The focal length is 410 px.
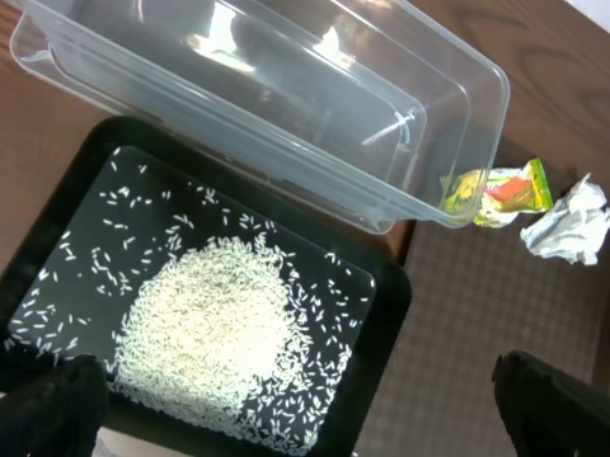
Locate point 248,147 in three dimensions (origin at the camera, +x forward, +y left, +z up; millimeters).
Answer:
(300, 41, 59)

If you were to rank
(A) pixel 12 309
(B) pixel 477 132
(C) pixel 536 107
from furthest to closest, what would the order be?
(C) pixel 536 107 → (B) pixel 477 132 → (A) pixel 12 309

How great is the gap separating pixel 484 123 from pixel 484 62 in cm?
4.4

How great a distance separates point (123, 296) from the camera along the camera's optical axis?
0.972 ft

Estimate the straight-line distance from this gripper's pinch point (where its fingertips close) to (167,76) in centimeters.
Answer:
18.8

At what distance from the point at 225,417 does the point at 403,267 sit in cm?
20.0

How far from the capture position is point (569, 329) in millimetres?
461

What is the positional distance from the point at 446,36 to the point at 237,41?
0.546 ft

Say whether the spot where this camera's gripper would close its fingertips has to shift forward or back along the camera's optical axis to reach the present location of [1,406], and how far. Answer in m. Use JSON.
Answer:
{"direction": "back", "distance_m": 0.027}

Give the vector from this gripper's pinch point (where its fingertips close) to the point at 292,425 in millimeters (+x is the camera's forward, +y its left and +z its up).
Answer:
(241, 7, -128)

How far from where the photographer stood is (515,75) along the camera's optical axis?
462 mm

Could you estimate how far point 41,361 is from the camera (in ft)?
0.90

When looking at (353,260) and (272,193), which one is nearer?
(272,193)

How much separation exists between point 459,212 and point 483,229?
0.15m

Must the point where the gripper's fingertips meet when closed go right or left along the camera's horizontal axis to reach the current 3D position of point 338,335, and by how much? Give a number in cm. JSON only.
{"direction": "right", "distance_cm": 3.1}

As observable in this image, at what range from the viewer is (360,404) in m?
0.34

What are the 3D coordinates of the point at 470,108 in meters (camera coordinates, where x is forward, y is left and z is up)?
(0.334, -0.133, 0.097)

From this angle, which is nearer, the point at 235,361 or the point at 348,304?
the point at 235,361

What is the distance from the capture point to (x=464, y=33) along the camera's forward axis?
1.441 feet

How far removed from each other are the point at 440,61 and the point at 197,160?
0.20 m

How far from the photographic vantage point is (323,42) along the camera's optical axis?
0.36 meters

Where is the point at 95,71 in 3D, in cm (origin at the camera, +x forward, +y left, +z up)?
(28.1, 14.5, 10.8)

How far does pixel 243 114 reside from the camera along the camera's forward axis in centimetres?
23.8

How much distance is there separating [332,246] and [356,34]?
6.91 inches

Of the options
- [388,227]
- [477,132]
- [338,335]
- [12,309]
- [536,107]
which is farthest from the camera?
[536,107]

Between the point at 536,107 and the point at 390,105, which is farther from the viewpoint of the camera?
the point at 536,107

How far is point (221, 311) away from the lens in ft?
1.05
